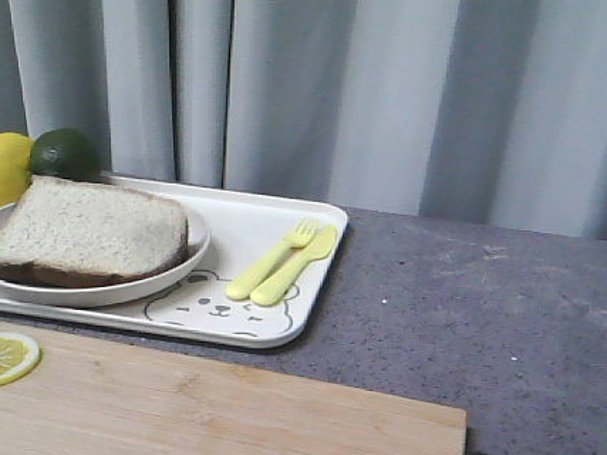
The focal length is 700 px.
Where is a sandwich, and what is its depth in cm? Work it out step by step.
Location: (73, 233)
Edges: (3, 225), (185, 250)
Span in pixels = sqrt((185 - 3)^2 + (250 - 225)^2) = 184 px
Physical span ≈ 13.7 cm
Depth = focal length * physical span / span in pixels = 700 * 13.7 / 184 = 52.1 cm
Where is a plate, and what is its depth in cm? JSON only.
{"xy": [80, 297], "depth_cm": 50.6}
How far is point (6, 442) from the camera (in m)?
0.384
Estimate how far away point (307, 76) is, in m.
0.741
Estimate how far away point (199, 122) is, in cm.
74.8
